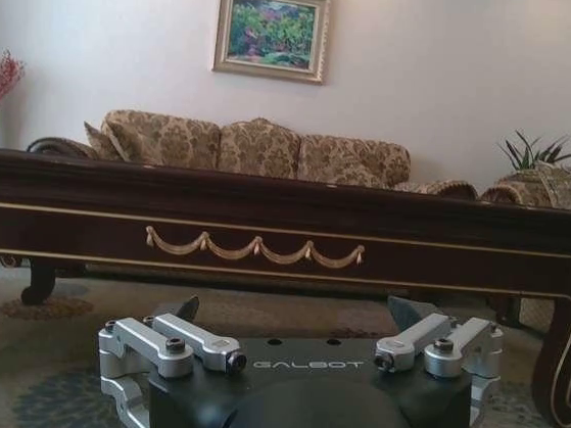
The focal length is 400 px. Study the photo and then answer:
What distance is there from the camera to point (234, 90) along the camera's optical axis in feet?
8.94

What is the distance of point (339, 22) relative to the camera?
9.179ft

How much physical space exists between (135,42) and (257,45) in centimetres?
82.3

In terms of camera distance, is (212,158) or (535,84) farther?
(535,84)

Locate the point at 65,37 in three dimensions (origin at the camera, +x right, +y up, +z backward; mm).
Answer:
(-1453, 1170, -2573)

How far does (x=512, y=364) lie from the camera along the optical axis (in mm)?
1279

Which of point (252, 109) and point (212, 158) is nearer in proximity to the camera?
point (212, 158)

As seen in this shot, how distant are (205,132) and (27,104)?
1233 millimetres

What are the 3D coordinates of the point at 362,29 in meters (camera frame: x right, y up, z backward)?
(0.540, 1.308, -2.818)

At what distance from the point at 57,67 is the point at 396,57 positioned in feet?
7.62

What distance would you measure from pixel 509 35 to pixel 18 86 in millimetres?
3456

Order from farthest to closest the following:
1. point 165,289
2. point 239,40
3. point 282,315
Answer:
point 239,40, point 165,289, point 282,315

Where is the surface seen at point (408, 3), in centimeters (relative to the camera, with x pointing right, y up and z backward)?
(87.6, 150.8, -285.3)

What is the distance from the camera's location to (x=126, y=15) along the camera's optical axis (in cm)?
261.7

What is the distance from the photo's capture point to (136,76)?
2638 millimetres

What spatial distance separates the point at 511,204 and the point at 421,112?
2.24 meters

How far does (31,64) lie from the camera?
100.36 inches

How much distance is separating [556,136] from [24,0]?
3857 millimetres

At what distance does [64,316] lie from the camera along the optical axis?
127.6cm

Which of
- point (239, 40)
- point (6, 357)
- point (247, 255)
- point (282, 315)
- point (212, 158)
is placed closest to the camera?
point (247, 255)

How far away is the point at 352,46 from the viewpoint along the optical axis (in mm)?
2814

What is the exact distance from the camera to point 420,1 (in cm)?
286.3

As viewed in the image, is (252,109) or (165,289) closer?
(165,289)
